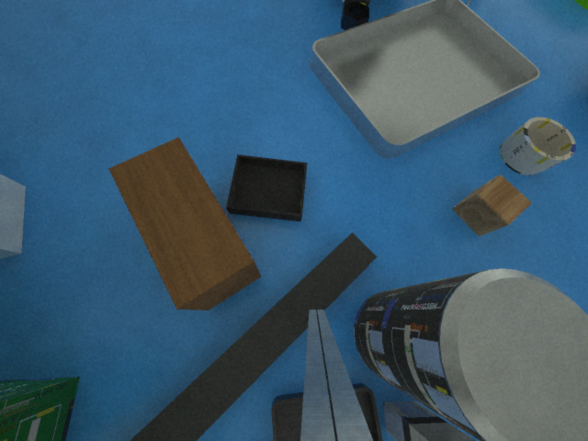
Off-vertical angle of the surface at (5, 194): 0°
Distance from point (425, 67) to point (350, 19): 11 cm
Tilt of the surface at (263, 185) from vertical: 90°
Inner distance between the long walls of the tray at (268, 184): 5 cm
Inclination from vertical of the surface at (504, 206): 90°
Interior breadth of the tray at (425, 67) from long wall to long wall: 15 cm
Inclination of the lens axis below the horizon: 70°
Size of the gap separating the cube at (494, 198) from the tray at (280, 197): 14 cm
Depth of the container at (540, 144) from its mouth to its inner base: 2 cm
